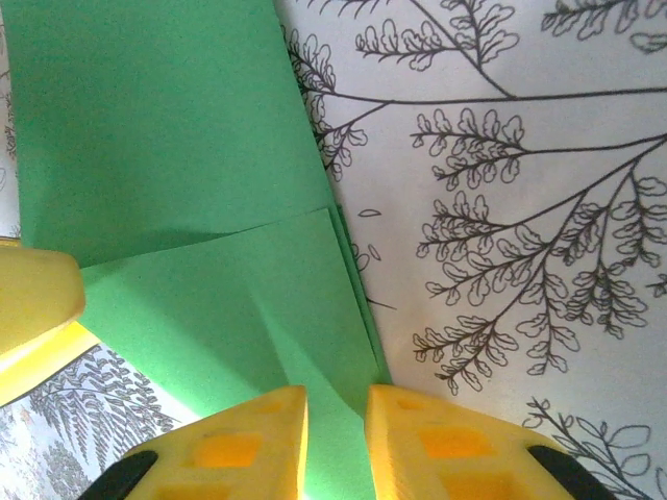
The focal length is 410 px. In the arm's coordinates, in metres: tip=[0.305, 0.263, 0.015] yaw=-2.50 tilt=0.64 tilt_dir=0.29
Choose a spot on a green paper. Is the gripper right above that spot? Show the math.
Green paper: at (227, 320)
Where the gripper would land: (345, 401)
Gap right in the picture ≈ -0.033 m
Gap up in the picture ≈ 0.014 m
Picture right, in the arm's axes = (cos(yaw), sin(yaw)) = (cos(-2.50), sin(-2.50)) = (-0.801, -0.598)
Picture up, in the arm's axes = (-sin(yaw), cos(yaw)) = (0.598, -0.801)
Move = gap right × picture right + gap up × picture up = -0.033 × (-0.801, -0.598) + 0.014 × (0.598, -0.801) = (0.035, 0.009) m
Goal = tip + move = (0.305, 0.263) + (0.035, 0.009) = (0.340, 0.272) m
Length of the move = √(0.035² + 0.009²) = 0.036 m
Lined up (within 0.02 m)? 0.036 ≥ 0.02, so no
